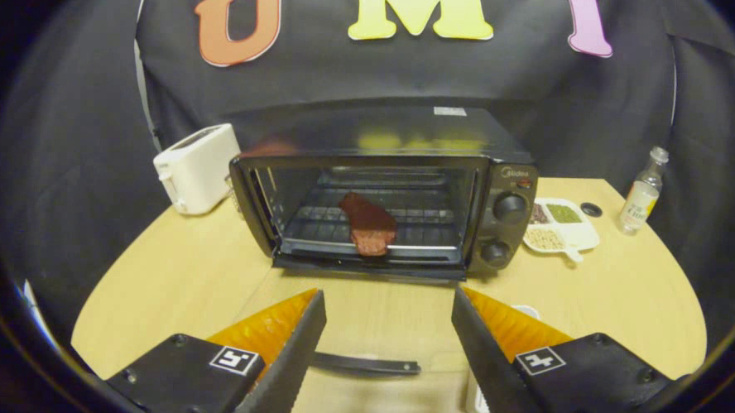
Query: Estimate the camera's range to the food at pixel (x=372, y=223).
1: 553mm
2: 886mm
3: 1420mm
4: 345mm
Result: 4
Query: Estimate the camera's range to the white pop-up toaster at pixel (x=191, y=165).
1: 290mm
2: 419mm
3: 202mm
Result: 2
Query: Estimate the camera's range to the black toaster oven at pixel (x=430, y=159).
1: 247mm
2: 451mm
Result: 1
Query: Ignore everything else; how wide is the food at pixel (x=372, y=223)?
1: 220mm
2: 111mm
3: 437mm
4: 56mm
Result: 4
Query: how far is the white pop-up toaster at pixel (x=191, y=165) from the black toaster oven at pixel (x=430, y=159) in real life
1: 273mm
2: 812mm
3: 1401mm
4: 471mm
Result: 4
